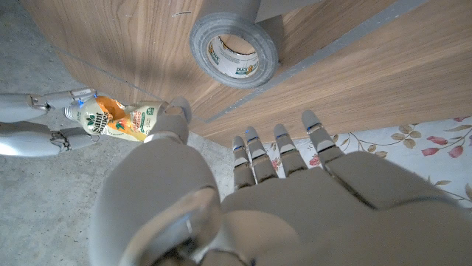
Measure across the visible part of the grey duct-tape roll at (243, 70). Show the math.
Real span: about 11.6 cm
Edge pixels: (190, 44), (275, 44)
Span in pixels = 275 - 190 = 85 px
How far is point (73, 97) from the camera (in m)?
0.260
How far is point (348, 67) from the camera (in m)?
0.258
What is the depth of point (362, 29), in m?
0.205
